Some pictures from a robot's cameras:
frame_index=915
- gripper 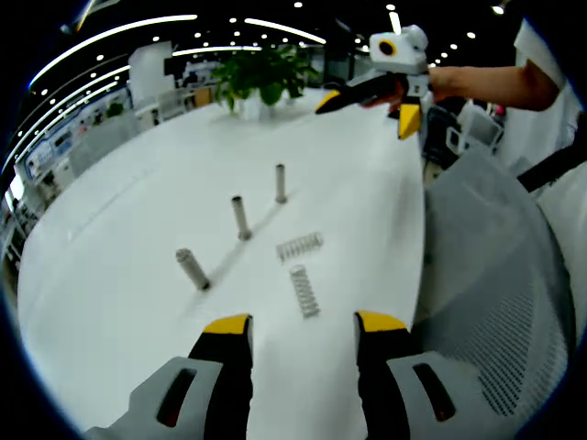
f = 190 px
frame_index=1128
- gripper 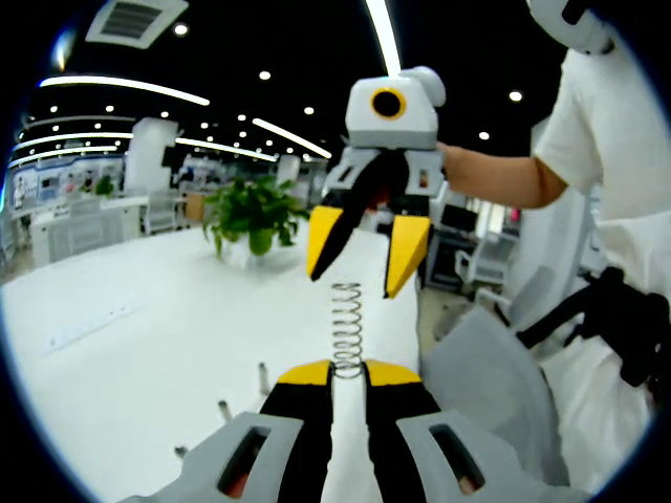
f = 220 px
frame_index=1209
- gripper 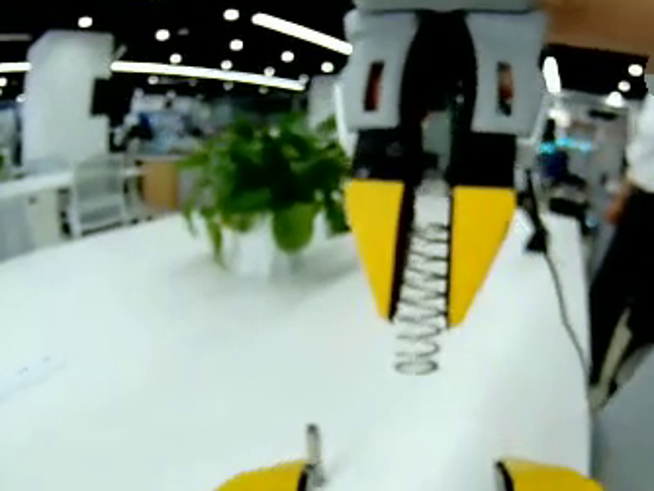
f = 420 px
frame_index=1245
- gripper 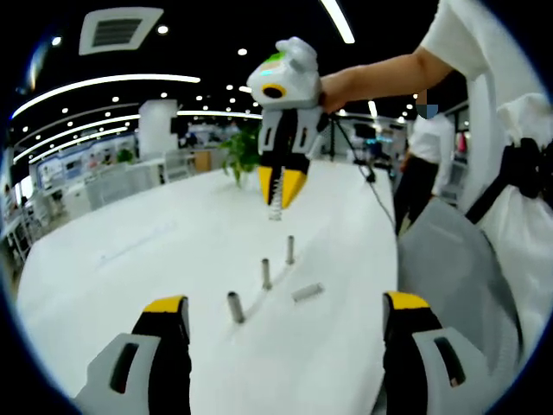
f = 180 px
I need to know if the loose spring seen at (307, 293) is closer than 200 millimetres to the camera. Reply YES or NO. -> NO
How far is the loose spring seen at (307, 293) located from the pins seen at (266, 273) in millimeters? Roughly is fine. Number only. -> 74
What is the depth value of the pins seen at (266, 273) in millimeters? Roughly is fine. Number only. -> 269
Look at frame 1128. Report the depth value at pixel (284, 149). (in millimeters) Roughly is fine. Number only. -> 5408
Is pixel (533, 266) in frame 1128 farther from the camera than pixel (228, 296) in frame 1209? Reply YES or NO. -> YES
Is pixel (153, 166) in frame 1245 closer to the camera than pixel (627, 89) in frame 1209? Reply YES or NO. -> YES
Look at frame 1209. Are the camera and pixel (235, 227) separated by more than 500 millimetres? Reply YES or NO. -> YES
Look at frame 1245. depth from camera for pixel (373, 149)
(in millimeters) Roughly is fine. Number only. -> 4050
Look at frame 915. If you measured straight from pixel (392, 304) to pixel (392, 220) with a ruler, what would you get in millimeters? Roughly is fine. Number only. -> 132
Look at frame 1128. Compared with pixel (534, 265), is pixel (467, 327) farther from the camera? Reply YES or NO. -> NO
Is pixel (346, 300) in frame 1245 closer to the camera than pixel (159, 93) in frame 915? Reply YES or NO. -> YES
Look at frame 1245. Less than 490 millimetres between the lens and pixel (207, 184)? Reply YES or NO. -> NO
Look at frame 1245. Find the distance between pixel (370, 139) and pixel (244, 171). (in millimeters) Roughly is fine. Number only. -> 4519
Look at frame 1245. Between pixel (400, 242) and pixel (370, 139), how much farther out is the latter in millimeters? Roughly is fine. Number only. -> 3740
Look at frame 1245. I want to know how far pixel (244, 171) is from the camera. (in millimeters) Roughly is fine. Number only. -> 748
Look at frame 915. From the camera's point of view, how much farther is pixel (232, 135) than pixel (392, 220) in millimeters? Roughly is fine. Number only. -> 232
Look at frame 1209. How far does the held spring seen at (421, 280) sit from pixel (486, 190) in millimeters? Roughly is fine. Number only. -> 38
